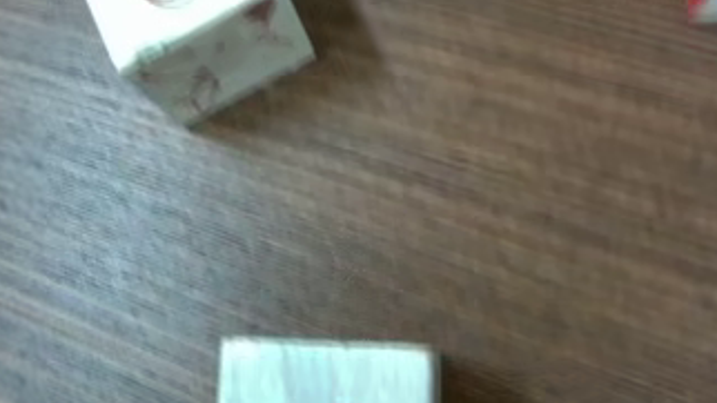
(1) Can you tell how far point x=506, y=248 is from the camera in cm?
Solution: 13.0 cm
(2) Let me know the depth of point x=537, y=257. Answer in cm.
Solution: 13.0 cm
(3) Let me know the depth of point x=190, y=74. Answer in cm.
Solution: 12.4 cm
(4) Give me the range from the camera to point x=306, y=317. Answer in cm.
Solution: 13.2 cm
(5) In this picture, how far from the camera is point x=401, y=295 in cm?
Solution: 13.1 cm
